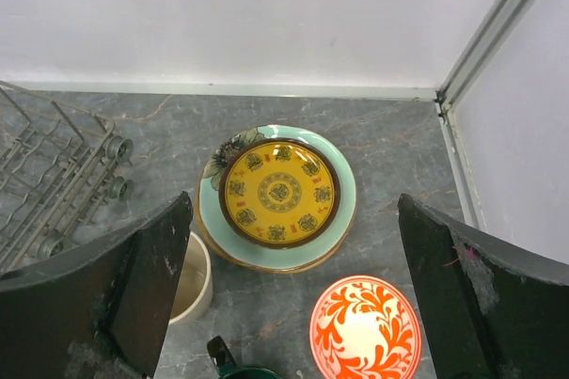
(1) Need the left-right offset of the red-and-white bowl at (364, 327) wrt the fingertips.
Solution: Right 7.6 cm
(2) Distance from the end of the fingers to the yellow-patterned plate at (278, 188), please.
Solution: 32.7 cm
(3) What side-to-side motion aligns the claw with the pale mint-green plate at (299, 259)?
Solution: Right 0.3 cm
(4) Need the left-right offset of the cup at (195, 276) wrt the fingertips.
Solution: Left 12.2 cm
(5) Question for the scene: gripper goes 2 cm ahead in its facing direction — is the red-and-white bowl still beyond it? Yes or no?
Solution: Yes
